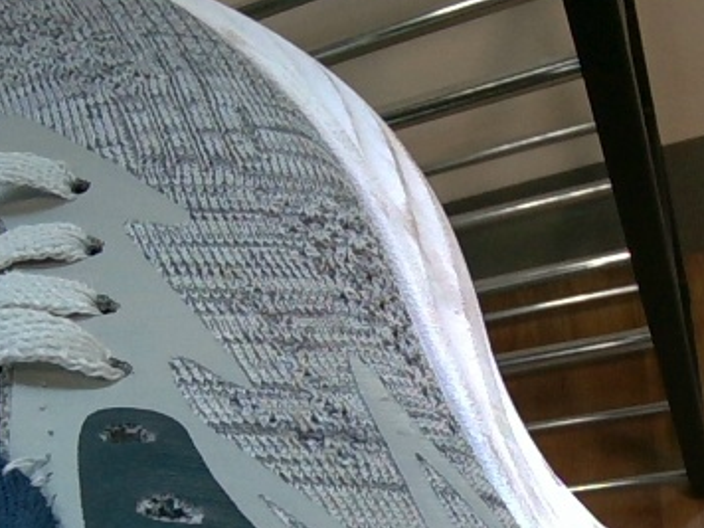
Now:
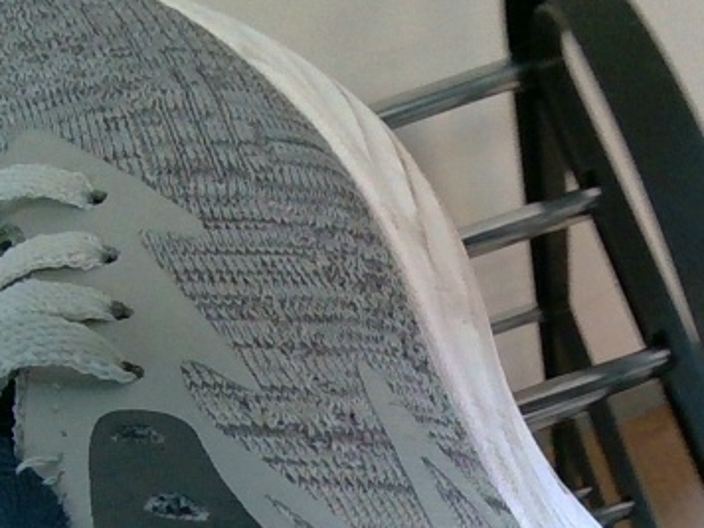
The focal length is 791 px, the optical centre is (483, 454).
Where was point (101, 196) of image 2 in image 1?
moved
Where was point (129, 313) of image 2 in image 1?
moved
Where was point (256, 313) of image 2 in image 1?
moved
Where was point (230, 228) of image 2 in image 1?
moved
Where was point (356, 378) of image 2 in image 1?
moved
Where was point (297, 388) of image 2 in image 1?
moved
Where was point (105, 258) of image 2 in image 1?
moved
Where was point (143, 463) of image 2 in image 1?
on the gripper
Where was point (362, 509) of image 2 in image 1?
moved
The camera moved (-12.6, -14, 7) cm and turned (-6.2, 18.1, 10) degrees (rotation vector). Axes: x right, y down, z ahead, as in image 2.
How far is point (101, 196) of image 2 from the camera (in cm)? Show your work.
Same point in image 1: it moved, so can't triangulate
Depth by eye ~ 10.9 cm
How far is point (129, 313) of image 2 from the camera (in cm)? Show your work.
Same point in image 1: it moved, so can't triangulate
Depth by eye ~ 9.2 cm
